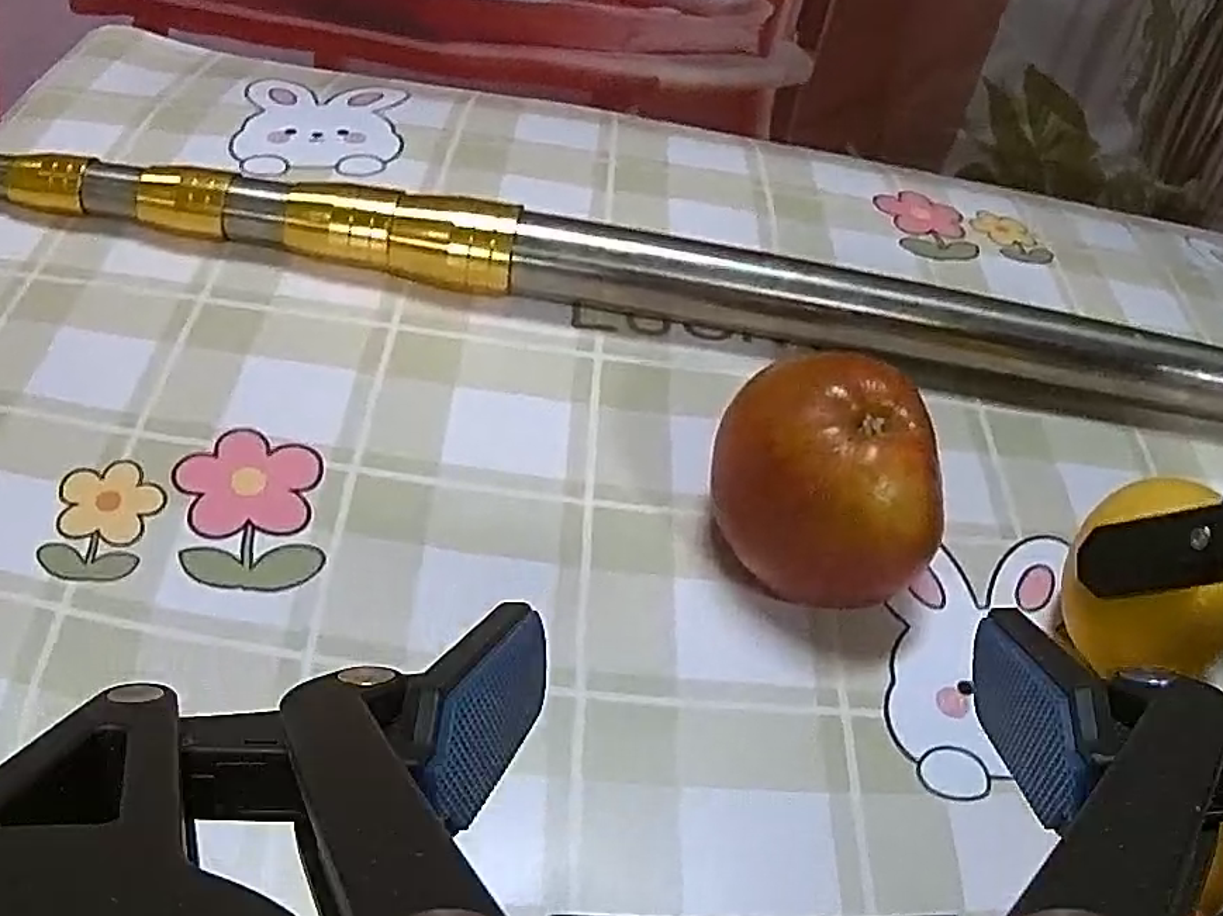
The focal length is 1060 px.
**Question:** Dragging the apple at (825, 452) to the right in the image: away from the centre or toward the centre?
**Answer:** away from the centre

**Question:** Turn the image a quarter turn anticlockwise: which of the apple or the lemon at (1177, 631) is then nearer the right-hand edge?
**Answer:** the lemon

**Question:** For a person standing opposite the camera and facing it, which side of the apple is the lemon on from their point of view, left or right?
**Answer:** left

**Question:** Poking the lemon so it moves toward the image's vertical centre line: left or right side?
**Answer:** right

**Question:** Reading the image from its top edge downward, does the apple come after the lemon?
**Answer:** no

